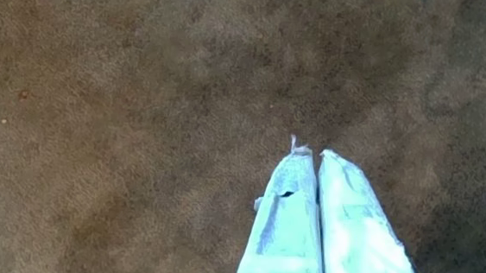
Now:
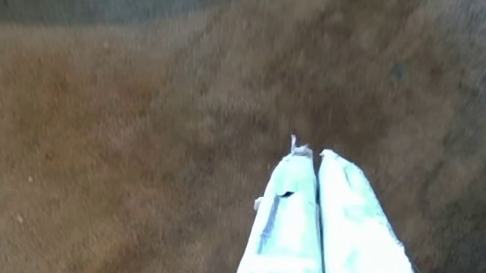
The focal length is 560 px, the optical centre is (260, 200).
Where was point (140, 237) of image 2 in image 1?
[129, 185]
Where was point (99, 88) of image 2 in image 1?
[75, 14]
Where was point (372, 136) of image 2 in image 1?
[390, 71]
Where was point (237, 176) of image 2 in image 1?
[236, 117]
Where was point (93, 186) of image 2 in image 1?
[75, 128]
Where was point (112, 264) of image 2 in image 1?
[101, 215]
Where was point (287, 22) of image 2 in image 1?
out of view
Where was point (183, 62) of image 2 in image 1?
out of view
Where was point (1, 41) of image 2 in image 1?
out of view
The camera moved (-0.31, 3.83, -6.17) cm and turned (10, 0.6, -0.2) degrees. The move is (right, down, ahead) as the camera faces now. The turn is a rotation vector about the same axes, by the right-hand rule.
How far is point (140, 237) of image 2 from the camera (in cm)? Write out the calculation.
Match in image 1: (129, 185)
Lens distortion: small
Without the rotation = (129, 185) rotated by (-10, -0.6, 0.2) degrees = (121, 283)
Parallax in y = 283 - 237 = 46 px
Pixels from centre = 283 - 200 = 83 px
Depth = (focal length × move down - pixels from centre × move ahead) / parallax = (560 × 3.83 - 83 × (-6.17)) / 46 = (2144.8 - (-512.11)) / 46 = 2656.91 / 46 = 57.8 cm
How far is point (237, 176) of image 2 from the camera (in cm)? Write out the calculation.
Match in image 1: (236, 117)
Lens distortion: small
Without the rotation = (236, 117) rotated by (-10, -0.6, 0.2) degrees = (231, 215)
Parallax in y = 215 - 176 = 39 px
Pixels from centre = 215 - 200 = 15 px
Depth = (focal length × move down - pixels from centre × move ahead) / parallax = (560 × 3.83 - 15 × (-6.17)) / 39 = (2144.8 - (-92.55)) / 39 = 2237.35 / 39 = 57.4 cm
